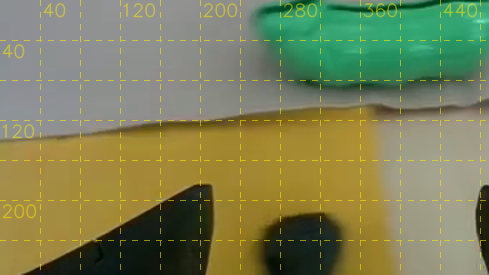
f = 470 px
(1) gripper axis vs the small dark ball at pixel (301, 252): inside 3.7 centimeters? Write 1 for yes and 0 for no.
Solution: 1
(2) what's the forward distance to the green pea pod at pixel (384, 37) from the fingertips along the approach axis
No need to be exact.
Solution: 7 centimeters
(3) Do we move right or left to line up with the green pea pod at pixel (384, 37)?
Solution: right
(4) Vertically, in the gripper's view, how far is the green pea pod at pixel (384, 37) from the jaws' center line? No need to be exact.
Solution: 3 centimeters up
